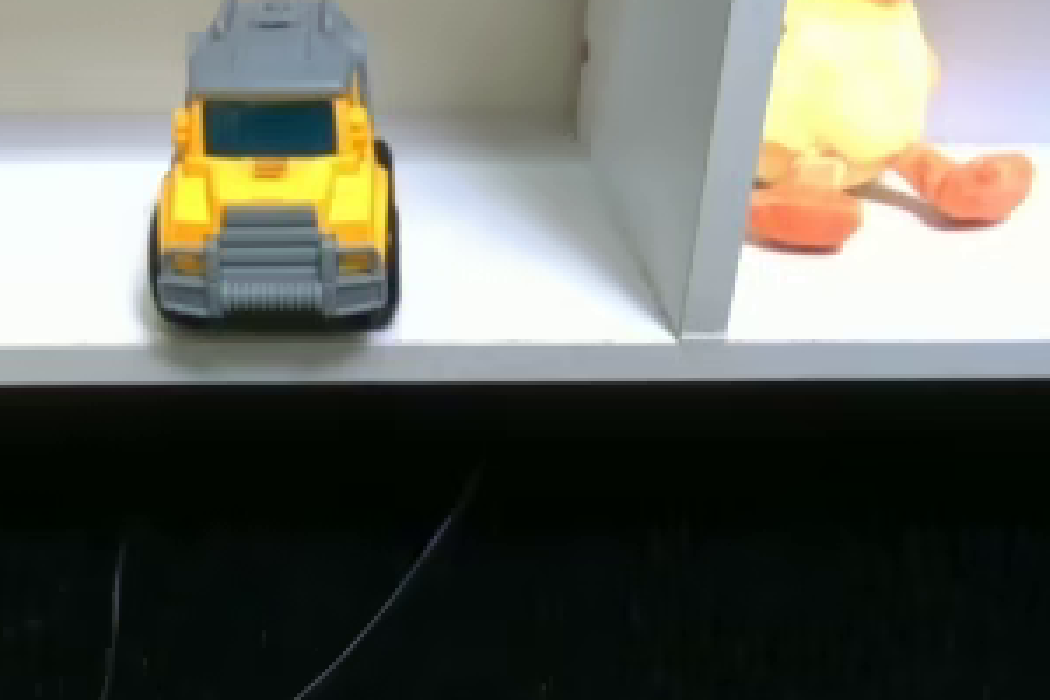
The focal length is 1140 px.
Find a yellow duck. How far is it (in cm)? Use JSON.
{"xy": [859, 64], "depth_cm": 33.8}
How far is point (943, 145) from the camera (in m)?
0.412
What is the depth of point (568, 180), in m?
0.391
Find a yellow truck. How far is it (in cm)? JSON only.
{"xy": [274, 239], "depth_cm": 26.7}
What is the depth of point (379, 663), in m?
0.328
